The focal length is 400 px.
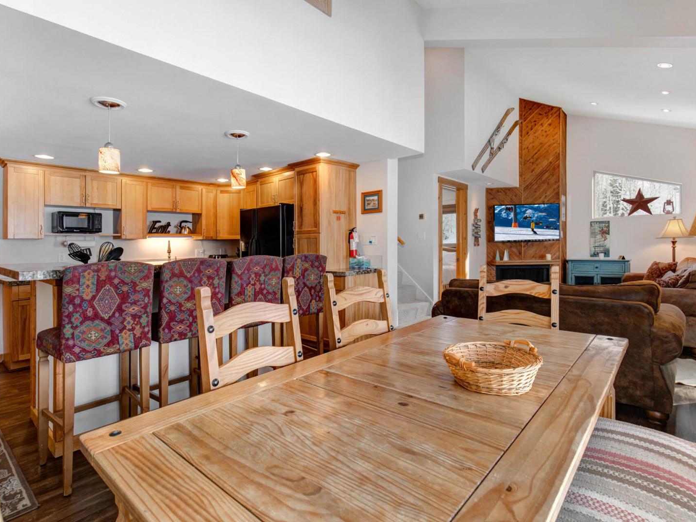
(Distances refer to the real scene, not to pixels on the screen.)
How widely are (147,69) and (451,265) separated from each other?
6.05 metres

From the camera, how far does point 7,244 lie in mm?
4295

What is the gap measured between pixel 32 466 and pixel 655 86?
279 inches

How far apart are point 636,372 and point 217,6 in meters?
3.37

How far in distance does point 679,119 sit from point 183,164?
732 centimetres

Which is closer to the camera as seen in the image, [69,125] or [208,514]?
[208,514]

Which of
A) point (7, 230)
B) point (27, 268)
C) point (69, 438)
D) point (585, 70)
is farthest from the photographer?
point (585, 70)

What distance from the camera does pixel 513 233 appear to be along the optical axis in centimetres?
763

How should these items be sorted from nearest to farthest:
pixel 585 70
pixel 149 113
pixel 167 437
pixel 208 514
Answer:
1. pixel 208 514
2. pixel 167 437
3. pixel 149 113
4. pixel 585 70

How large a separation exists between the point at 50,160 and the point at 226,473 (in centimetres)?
485

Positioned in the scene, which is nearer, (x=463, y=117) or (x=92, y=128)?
(x=92, y=128)

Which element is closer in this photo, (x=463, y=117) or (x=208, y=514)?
(x=208, y=514)

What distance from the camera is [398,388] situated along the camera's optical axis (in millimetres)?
1073

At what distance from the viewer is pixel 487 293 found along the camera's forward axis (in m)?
2.06

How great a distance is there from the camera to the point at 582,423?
0.89 metres

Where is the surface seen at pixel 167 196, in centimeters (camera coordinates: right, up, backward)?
(-250, 89, -553)

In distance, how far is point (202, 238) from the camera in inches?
231

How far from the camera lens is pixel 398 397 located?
1016 mm

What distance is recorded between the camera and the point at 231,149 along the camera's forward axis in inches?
156

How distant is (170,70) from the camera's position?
7.23 feet

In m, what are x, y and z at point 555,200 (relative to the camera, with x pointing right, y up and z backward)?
(3.83, 1.12, -7.41)

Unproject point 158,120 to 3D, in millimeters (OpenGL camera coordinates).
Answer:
(-1443, 1071, -3036)

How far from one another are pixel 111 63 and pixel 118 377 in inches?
70.7
